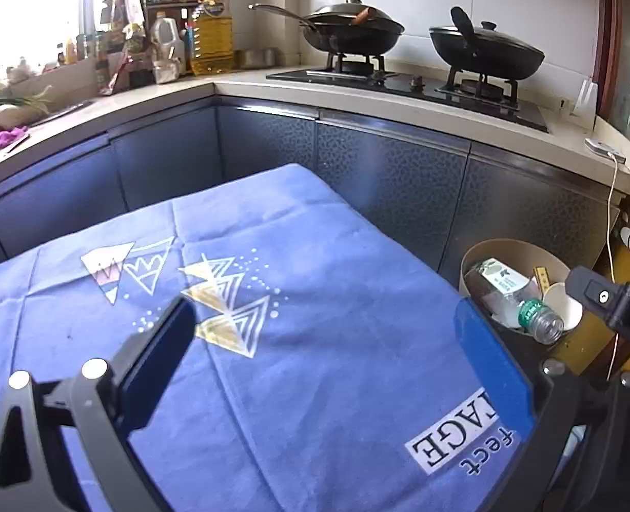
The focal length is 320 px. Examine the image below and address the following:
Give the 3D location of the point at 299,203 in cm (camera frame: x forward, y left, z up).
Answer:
(45.4, 2.2, 7.6)

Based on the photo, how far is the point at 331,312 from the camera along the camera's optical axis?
12.38 inches

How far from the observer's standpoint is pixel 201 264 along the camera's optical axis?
358mm

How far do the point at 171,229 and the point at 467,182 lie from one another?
56.7 centimetres

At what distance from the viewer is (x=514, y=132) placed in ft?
1.552

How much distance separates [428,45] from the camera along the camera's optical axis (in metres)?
0.884

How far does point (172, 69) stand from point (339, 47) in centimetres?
58.5

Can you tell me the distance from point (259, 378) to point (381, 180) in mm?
572

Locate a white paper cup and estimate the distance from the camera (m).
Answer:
(563, 303), 0.340 m

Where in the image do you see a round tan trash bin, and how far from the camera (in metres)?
[499, 248], 0.468 metres

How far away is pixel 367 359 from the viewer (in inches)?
11.12

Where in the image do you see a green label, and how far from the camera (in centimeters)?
(527, 307), 32.5 centimeters

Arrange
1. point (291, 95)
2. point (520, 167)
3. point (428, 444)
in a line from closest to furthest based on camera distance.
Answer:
1. point (428, 444)
2. point (520, 167)
3. point (291, 95)

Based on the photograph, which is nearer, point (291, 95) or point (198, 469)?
point (198, 469)

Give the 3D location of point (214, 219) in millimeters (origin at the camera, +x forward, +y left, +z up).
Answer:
(430, 142, 49)

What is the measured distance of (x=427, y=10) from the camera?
2.634 ft

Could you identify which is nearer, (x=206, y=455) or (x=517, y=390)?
(x=517, y=390)

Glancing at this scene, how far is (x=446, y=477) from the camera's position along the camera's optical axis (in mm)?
195

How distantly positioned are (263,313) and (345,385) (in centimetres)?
10.8

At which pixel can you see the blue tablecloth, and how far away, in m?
(268, 380), 0.267 m

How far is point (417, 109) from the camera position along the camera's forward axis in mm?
561
